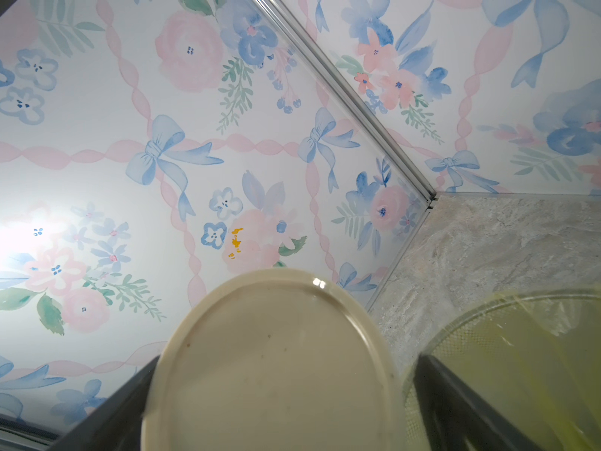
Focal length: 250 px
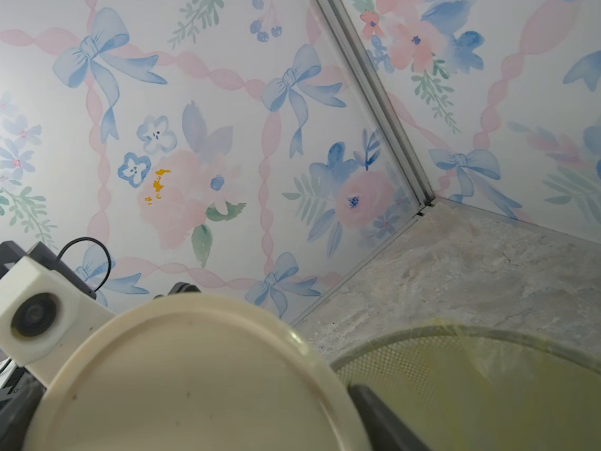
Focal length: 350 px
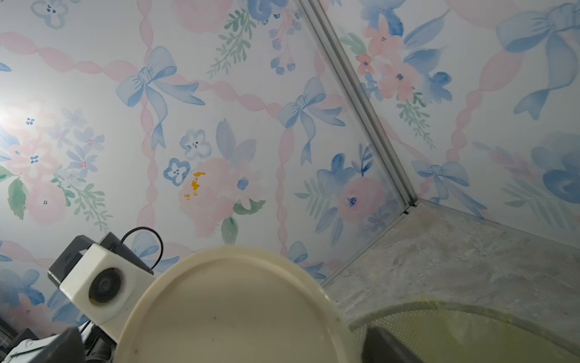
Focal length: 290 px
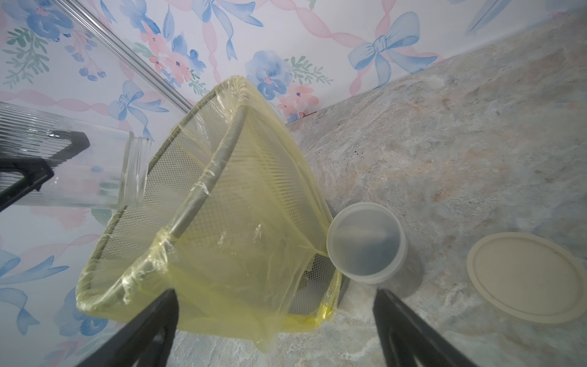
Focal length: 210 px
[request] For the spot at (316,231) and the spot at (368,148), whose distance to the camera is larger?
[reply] Between the spot at (316,231) and the spot at (368,148), the greater distance from the camera belongs to the spot at (368,148).
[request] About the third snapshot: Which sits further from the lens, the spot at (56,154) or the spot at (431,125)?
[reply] For the spot at (431,125) versus the spot at (56,154), the deeper object is the spot at (431,125).
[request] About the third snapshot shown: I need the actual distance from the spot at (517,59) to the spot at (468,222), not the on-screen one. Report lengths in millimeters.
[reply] The vector from the spot at (517,59) to the spot at (468,222) has a length of 373 millimeters.
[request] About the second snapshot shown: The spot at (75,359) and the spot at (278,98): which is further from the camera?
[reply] Checking the spot at (75,359) against the spot at (278,98), the farther from the camera turns out to be the spot at (278,98).
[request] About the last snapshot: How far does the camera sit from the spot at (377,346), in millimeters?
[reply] The estimated depth of the spot at (377,346) from the camera is 257 millimeters.
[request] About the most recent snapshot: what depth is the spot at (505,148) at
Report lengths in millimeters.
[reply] The spot at (505,148) has a depth from the camera of 275 millimeters.
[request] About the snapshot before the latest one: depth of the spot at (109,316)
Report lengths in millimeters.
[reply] From where the picture was taken, the spot at (109,316) is about 153 millimeters away.
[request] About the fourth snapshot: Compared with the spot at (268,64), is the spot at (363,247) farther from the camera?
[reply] nope
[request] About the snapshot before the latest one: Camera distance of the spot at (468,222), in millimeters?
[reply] Judging by eye, the spot at (468,222) is 761 millimeters from the camera.
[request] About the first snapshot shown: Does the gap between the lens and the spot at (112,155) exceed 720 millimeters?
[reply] nope
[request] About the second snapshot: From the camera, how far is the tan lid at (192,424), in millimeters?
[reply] The z-distance from the camera to the tan lid at (192,424) is 83 millimeters.
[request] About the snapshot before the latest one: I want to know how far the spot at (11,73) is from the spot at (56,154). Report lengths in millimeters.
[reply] Measured in 3D, the distance from the spot at (11,73) to the spot at (56,154) is 162 millimeters.
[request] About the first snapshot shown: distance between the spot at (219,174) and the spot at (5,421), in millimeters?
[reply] Measured in 3D, the distance from the spot at (219,174) to the spot at (5,421) is 624 millimeters.
